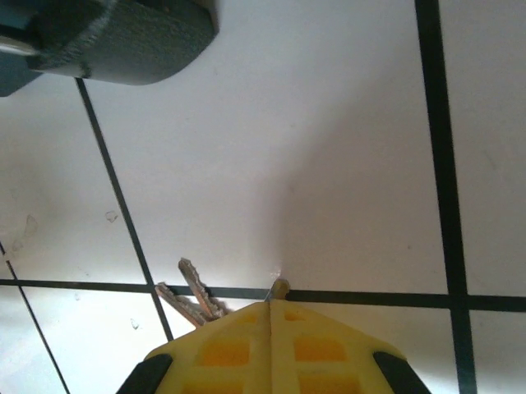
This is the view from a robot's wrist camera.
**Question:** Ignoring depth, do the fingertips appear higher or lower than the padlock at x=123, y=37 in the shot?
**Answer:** The fingertips are lower in the shot.

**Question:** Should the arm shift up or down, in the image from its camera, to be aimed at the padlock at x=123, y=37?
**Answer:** For the fingers to point right at the padlock at x=123, y=37, the wrist-cam view says move up.

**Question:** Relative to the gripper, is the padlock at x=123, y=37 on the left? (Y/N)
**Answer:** Y

